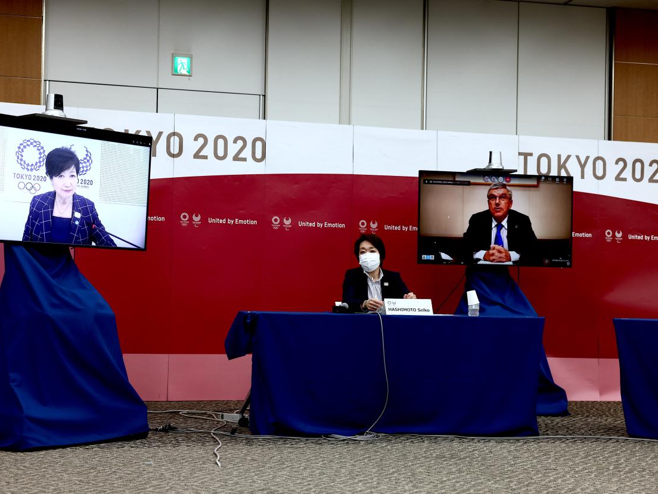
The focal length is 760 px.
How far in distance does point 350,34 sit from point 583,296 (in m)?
3.11

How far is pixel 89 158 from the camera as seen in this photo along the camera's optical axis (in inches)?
157

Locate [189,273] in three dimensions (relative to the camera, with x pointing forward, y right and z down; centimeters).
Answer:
(569, -105, 20)

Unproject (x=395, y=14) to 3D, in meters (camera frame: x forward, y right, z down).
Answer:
(7.03, 0.62, -2.15)

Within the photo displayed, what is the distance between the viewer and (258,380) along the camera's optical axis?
402 cm

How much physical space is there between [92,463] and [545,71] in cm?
566

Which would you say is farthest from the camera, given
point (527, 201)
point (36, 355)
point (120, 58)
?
point (120, 58)

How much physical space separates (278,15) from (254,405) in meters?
4.04

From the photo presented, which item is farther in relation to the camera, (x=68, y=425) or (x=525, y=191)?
(x=525, y=191)

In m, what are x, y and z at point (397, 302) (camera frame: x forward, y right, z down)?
(4.17, 0.38, 0.30)

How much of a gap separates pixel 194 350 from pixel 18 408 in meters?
2.14

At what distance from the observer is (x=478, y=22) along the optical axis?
283 inches

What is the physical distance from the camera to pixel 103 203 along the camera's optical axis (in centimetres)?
404

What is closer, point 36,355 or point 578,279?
point 36,355

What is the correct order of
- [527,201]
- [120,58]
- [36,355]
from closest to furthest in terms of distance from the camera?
[36,355] → [527,201] → [120,58]

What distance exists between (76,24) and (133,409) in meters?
3.93

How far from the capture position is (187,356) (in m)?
5.67

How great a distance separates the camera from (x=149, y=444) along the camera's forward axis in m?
3.83

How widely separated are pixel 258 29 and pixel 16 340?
13.3ft

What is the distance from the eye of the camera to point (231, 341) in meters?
4.12

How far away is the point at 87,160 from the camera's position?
13.1 ft

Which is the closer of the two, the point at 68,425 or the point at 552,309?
the point at 68,425

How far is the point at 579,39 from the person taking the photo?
7298 millimetres
